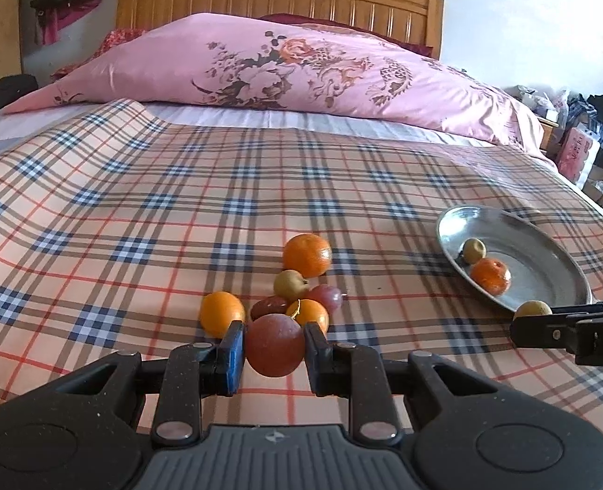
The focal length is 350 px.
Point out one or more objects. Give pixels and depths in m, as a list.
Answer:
- plaid cloth [111,230]: 0.332 m
- reddish plum [275,345]: 0.129 m

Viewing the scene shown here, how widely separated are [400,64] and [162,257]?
92.4 cm

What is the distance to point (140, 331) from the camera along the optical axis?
0.239 metres

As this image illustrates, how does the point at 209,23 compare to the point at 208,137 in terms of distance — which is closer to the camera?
the point at 208,137

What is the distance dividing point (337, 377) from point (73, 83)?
0.992 metres

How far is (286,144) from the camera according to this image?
0.569 meters

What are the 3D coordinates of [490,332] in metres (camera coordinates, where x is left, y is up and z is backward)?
(-0.169, -0.077, -0.271)

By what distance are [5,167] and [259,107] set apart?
0.621m

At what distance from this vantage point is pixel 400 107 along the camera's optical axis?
2.811 ft

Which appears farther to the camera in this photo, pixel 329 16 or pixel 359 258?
pixel 329 16

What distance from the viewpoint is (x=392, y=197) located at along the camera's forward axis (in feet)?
1.490

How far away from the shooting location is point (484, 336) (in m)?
0.266

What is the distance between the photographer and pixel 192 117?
73.6 centimetres

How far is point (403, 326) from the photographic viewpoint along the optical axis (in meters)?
0.271

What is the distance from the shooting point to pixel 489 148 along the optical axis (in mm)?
733

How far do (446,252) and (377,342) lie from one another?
12.3 cm

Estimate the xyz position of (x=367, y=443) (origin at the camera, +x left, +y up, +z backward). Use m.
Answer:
(-0.013, -0.038, -0.058)

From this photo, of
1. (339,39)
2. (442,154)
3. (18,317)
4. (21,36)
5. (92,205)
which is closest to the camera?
(18,317)
